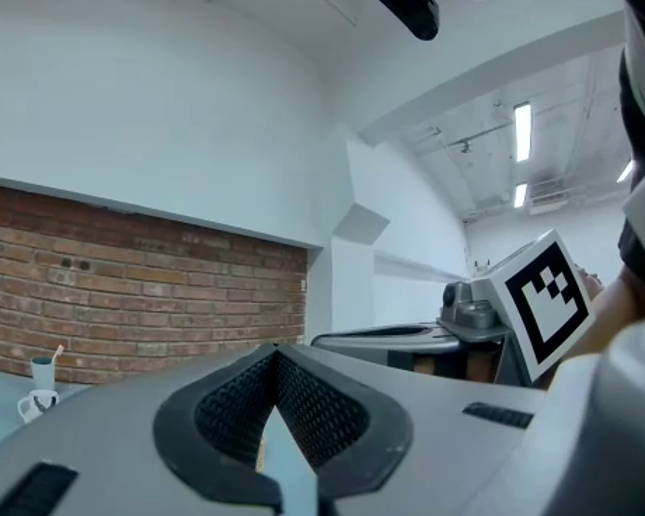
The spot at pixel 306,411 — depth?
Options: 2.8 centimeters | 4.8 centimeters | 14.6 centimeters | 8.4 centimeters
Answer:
8.4 centimeters
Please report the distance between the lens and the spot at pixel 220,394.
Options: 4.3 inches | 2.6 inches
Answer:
2.6 inches
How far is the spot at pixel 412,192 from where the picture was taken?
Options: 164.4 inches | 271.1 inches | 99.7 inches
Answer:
99.7 inches
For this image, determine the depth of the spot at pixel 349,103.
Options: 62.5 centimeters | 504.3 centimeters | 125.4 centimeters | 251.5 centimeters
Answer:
125.4 centimeters
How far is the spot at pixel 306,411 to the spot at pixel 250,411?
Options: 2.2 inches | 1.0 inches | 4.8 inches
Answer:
1.0 inches
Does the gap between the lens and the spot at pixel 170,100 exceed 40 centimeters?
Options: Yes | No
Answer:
Yes
